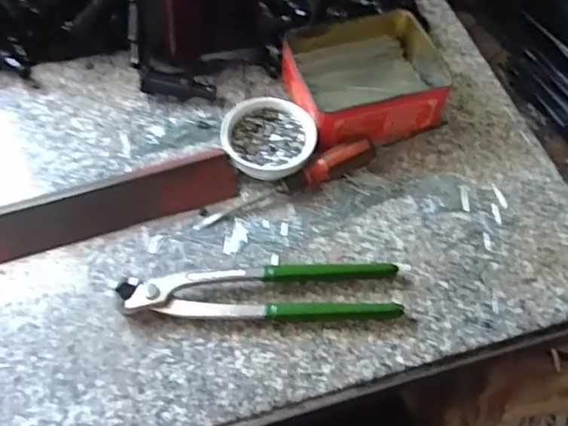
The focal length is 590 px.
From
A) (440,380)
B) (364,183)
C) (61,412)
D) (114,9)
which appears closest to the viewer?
(61,412)

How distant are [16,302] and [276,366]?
18.8 cm

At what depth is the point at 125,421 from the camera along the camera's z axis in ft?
1.238

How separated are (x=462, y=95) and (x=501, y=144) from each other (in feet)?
0.204

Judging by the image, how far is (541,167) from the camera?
0.499 metres

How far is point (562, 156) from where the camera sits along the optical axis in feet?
1.807

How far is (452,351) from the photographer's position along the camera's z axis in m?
0.410

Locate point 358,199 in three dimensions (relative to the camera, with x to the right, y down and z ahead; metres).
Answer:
(0.060, -0.011, 0.473)

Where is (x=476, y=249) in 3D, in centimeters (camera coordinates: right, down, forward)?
(14.9, 2.8, 45.5)

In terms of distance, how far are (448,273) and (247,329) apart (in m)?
0.157

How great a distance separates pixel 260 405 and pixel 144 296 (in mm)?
108

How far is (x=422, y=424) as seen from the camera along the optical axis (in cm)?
100.6

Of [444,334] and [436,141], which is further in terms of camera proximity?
[436,141]

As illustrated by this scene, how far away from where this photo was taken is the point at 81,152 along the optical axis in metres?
0.490

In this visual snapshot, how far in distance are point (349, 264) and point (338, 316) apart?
41 millimetres

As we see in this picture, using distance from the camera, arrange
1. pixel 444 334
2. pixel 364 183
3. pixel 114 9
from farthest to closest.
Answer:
pixel 114 9, pixel 364 183, pixel 444 334

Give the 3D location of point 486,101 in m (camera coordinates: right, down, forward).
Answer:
(0.185, -0.102, 0.540)

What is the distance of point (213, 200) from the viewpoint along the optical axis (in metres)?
0.471

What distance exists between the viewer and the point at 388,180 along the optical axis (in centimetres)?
48.3

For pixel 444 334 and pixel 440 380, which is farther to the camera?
pixel 440 380

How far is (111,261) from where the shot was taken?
43.5 cm

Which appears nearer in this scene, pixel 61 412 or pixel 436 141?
pixel 61 412

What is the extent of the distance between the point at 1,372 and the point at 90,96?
0.820ft
